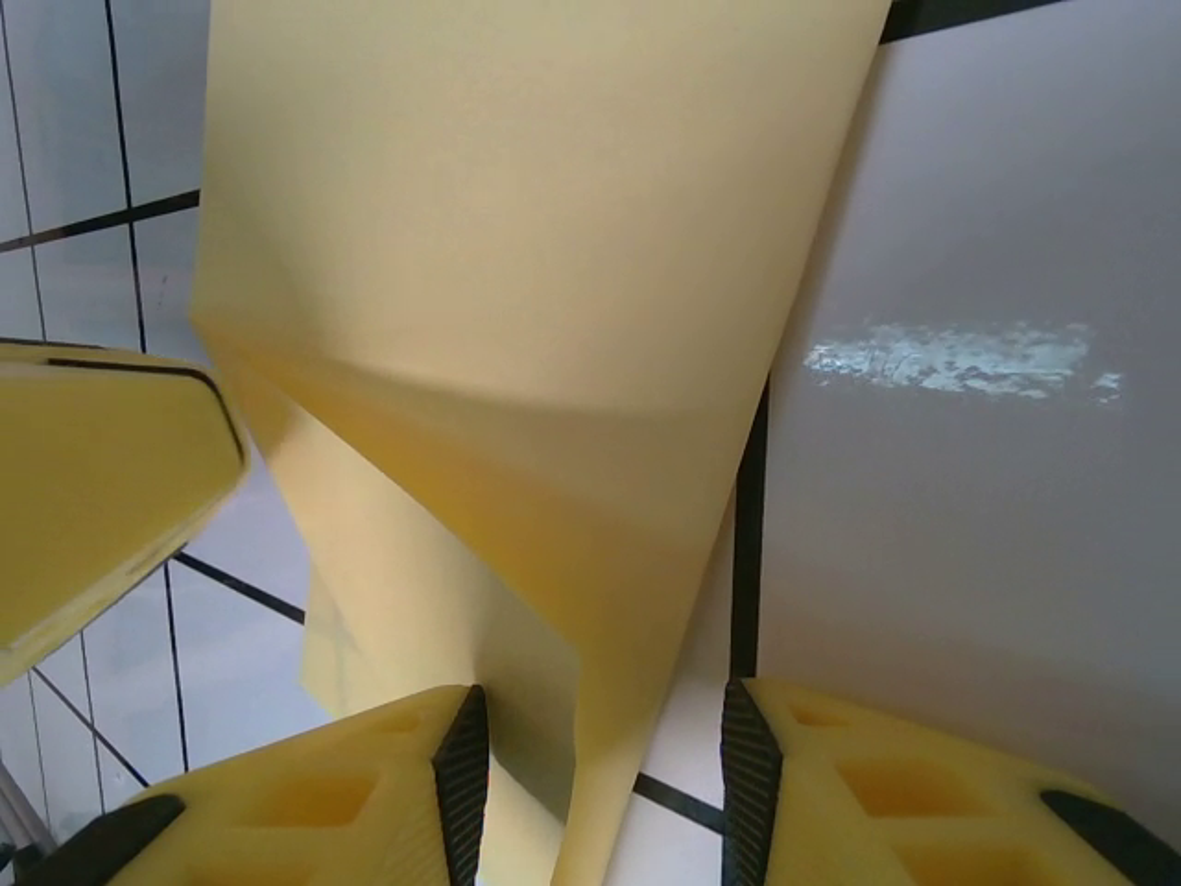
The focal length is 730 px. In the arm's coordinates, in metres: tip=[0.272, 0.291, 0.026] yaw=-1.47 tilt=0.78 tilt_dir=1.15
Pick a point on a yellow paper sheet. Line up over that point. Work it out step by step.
Yellow paper sheet: at (506, 231)
Where the gripper would land: (671, 682)
Offset right in the picture ≈ -0.024 m
Offset up in the picture ≈ 0.065 m
Picture right, in the arm's axes = (cos(yaw), sin(yaw)) = (cos(-1.47), sin(-1.47)) = (0.101, -0.995)
Picture up, in the arm's axes = (-sin(yaw), cos(yaw)) = (0.995, 0.101)
Move = offset right × picture right + offset up × picture up = -0.024 × (0.101, -0.995) + 0.065 × (0.995, 0.101) = (0.062, 0.030) m
Target = tip + move = (0.272, 0.291) + (0.062, 0.030) = (0.334, 0.321) m
Distance to move = √(0.062² + 0.030²) = 0.069 m
Already lined up (within 0.02 m)? 0.069 ≥ 0.02, so no
